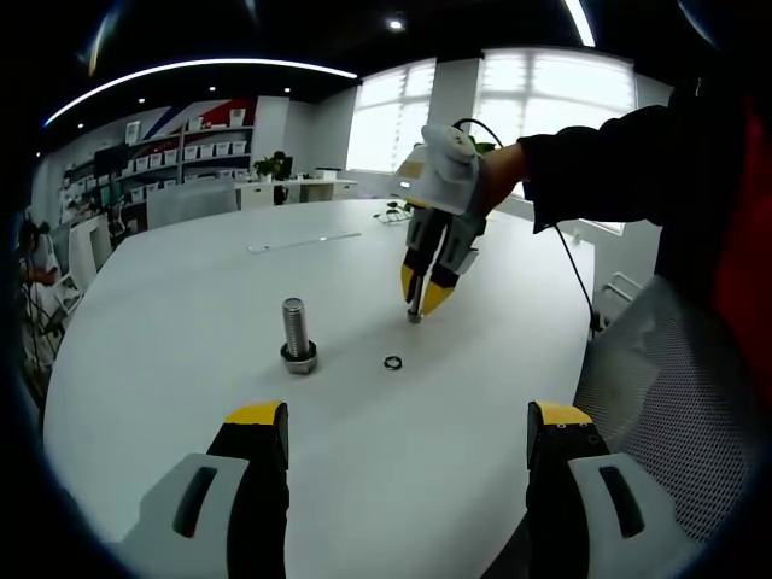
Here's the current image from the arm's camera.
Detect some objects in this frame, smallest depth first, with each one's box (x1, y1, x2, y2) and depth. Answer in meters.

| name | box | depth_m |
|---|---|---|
| small black ring | [384, 356, 403, 370] | 0.246 |
| green potted plant | [253, 157, 281, 183] | 2.657 |
| white storage box | [200, 144, 214, 158] | 3.330 |
| white storage box | [229, 109, 246, 127] | 3.433 |
| white storage box | [233, 141, 246, 154] | 3.837 |

